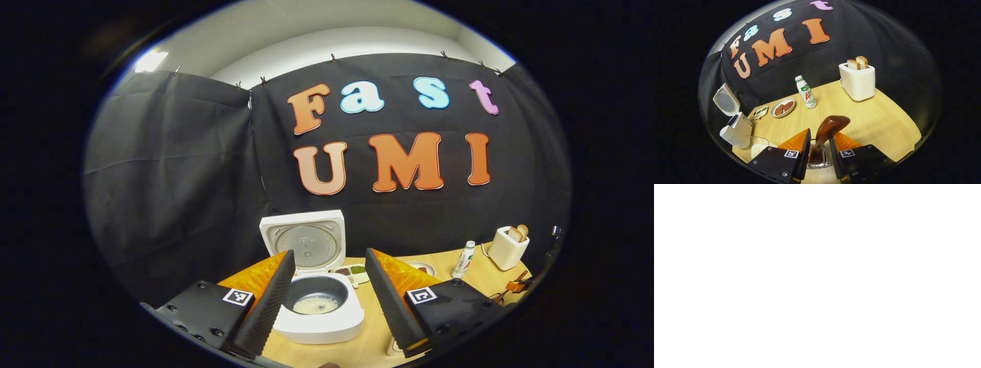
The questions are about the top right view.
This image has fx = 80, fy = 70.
### Which of the wooden spoon @ [827, 130] and the bottle @ [806, 92] is at the front, depth-wise?
The wooden spoon

### Compute the depth of the plate @ [773, 112] in camera coordinates.
Approximately 525 mm

### Does the toaster @ [858, 80] fall at a range of less than 200 mm from the camera?
No

### What distance is point [845, 37] from the camera at?
Approximately 504 mm

### What is the depth value of point [754, 103]?
Approximately 885 mm

### With point [803, 154] as zero, what's the depth of point [861, 39]?
Approximately 426 mm

### If I'm looking through this camera, how far away is point [775, 44]?
Approximately 512 mm

